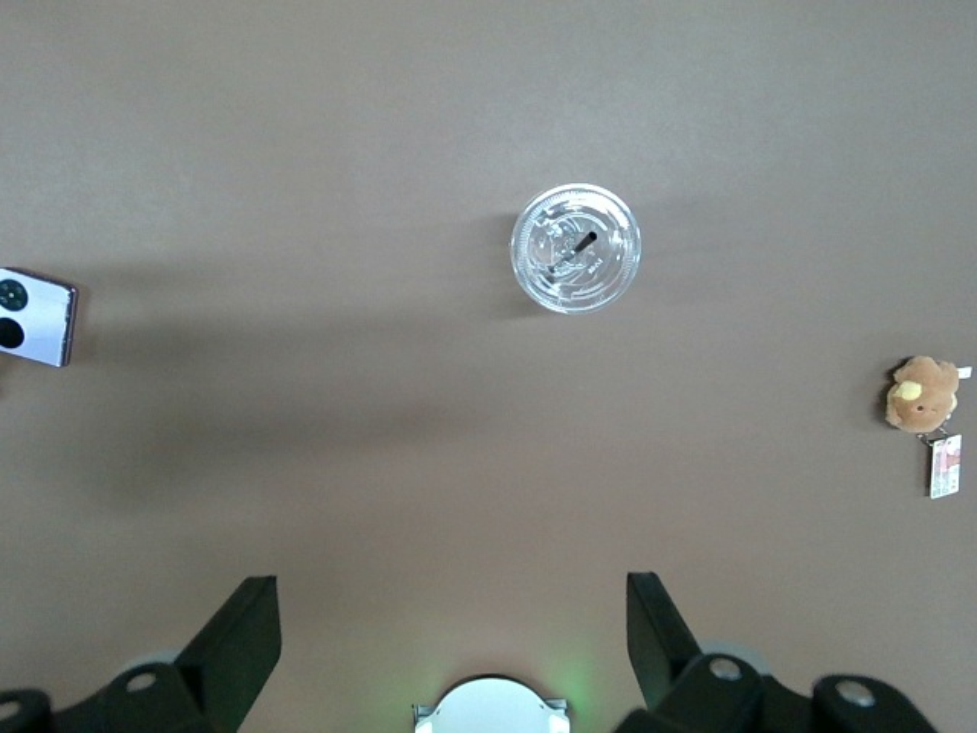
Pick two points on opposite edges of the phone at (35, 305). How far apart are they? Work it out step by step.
Actual span ~ 9.1 cm
Edge pixels: (29, 360), (40, 273)
Apparent span = sqrt((40 - 29)**2 + (360 - 273)**2) = 88 px
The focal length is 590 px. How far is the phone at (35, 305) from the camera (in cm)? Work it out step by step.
Depth = focal length * actual span / apparent span = 590 * 9.1 / 88 = 61.0 cm
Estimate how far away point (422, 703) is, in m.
0.716
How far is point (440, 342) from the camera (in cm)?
60.7
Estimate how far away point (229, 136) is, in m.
0.559
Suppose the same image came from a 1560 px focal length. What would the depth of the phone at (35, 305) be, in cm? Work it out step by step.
Depth = focal length * actual span / apparent span = 1560 * 9.1 / 88 = 161.3 cm
